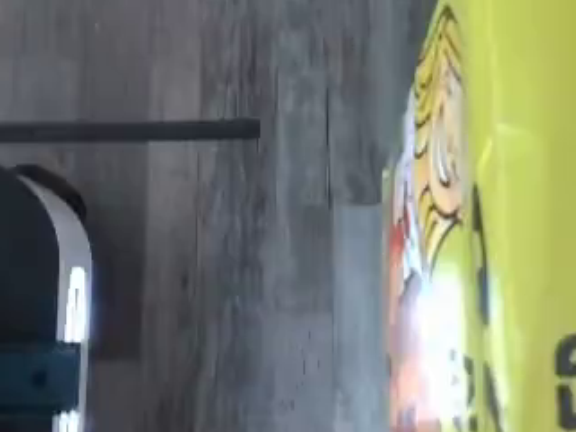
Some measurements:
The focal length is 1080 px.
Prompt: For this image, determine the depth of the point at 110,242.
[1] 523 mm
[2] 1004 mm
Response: [2] 1004 mm

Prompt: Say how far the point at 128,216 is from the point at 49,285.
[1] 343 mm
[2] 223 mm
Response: [1] 343 mm

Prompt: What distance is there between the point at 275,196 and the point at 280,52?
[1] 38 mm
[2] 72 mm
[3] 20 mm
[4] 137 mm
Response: [4] 137 mm

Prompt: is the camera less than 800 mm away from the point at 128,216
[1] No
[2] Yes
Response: [1] No

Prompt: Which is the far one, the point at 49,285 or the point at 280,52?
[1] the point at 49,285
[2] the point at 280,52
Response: [2] the point at 280,52

